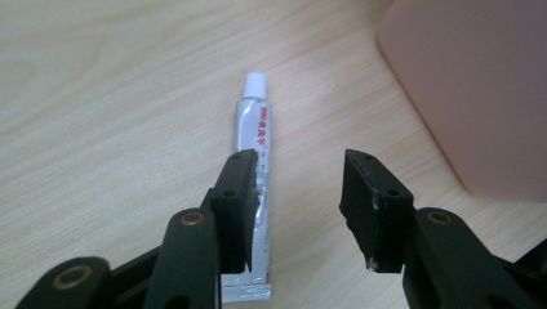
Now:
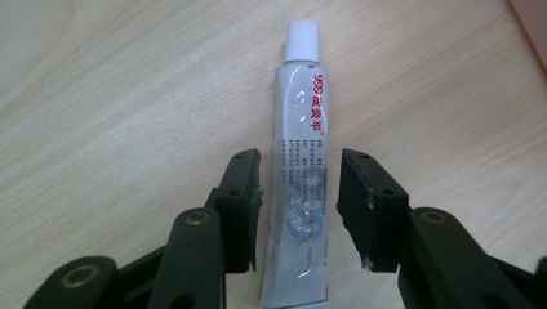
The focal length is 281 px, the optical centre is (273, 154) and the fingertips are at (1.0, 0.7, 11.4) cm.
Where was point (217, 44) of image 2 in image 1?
[197, 85]
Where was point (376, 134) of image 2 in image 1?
[308, 155]
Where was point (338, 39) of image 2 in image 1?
[282, 89]
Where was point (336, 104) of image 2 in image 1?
[278, 133]
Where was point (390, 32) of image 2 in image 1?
[319, 86]
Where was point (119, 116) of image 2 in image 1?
[116, 131]
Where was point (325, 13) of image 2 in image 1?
[274, 71]
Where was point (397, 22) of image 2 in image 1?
[324, 80]
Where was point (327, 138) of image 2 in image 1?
[269, 152]
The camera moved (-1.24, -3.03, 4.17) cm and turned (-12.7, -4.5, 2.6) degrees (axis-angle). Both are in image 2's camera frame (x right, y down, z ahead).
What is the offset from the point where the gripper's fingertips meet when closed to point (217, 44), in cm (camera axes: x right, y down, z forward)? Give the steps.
Same point in image 1: (197, 85)
Lens distortion: small
Without the rotation = (197, 85) rotated by (12.7, 4.5, -2.6) degrees = (210, 19)
Parallax in y = 19 − 44 = -25 px
Pixels from centre = 19 − 154 = -135 px
Depth = (focal length × move down − pixels from centre × move ahead) / parallax = (281 × (-3.03) − (-135) × 4.17) / (-25) = (-851.43 − (-562.95)) / (-25) = -288.48 / (-25) = 11.5 cm
Right of the camera = (x − centre x) × depth / focal length = (217 − 273) × 11.5 / 281 = -2.3 cm
Down from the camera = (y − centre y) × depth / focal length = (44 − 154) × 11.5 / 281 = -4.5 cm
From the fingertips = (right, down, depth) − fingertips = (-2.3, -4.5, 11.5) − (1.0, 0.7, 11.4) = (-3.3, -5.2, 0.1) cm
Would the fingertips close on that exact spot? no
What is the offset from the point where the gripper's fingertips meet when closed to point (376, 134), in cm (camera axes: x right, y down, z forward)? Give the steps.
Same point in image 1: (308, 155)
Lens distortion: small
Without the rotation = (308, 155) rotated by (12.7, 4.5, -2.6) degrees = (330, 89)
Parallax in x = 330 − 376 = -46 px
Pixels from centre = 330 − 273 = 57 px
Depth = (focal length × move right − pixels from centre × move ahead) / parallax = (281 × (-1.24) − 57 × 4.17) / (-46) = (-348.44 − 237.69) / (-46) = -586.13 / (-46) = 12.7 cm
Right of the camera = (x − centre x) × depth / focal length = (376 − 273) × 12.7 / 281 = 4.7 cm
Down from the camera = (y − centre y) × depth / focal length = (134 − 154) × 12.7 / 281 = -0.9 cm
From the fingertips = (right, down, depth) − fingertips = (4.7, -0.9, 12.7) − (1.0, 0.7, 11.4) = (3.7, -1.6, 1.3) cm
Would the fingertips close on that exact spot? no
